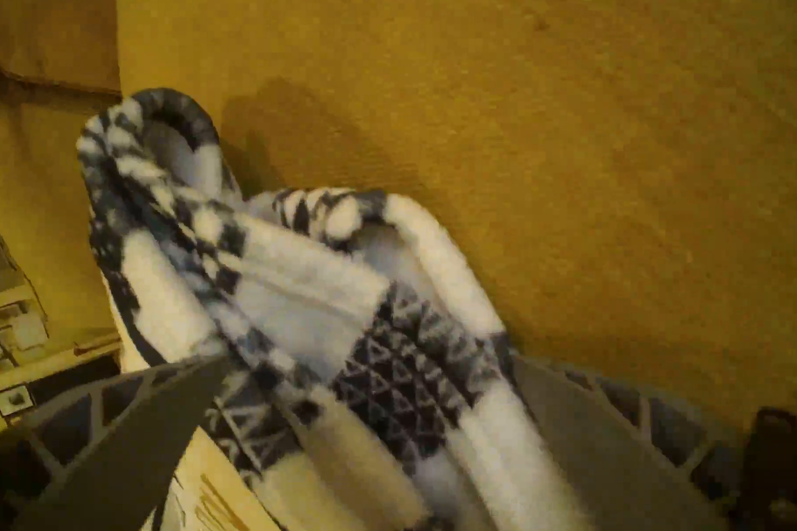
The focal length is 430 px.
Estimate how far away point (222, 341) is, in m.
0.128
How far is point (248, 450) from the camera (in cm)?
11.8
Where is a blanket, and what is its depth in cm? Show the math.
Position in the image: (374, 421)
Opposite edges: (256, 497), (488, 300)
Size in pixels = sqrt((488 - 256)**2 + (497 - 300)**2) = 304 px
Real size ~ 8.8 cm
Distance from the camera = focal length * real size / size in pixels = 430 * 8.8 / 304 = 12.4 cm
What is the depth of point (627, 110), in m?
0.088
